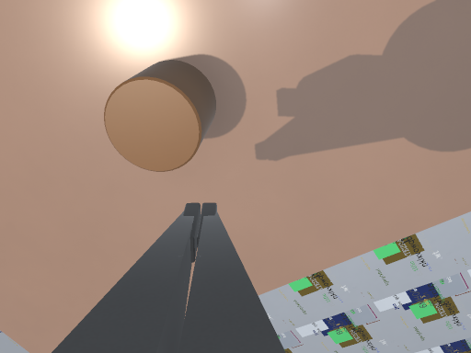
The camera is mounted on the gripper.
fingertips to the spot at x=219, y=4, full move in tool frame pls
No need to be exact. Reply in plain English.
=> About 0 in to the right, 4 in up and 2 in forward.
Is the gripper pointing at the spot at x=127, y=117 tightly enough, meaning within 1 in? Return a boolean.
=> false
Is the cylinder inside 1 in of the manipulator's finger tips? Return a boolean.
=> false
fingertips to the spot at x=310, y=169 under 7 in? Return a boolean.
=> true
What's the camera depth reading for the spot at x=127, y=117? No need to be exact. Answer in a sentence.
=> That's 6 in.
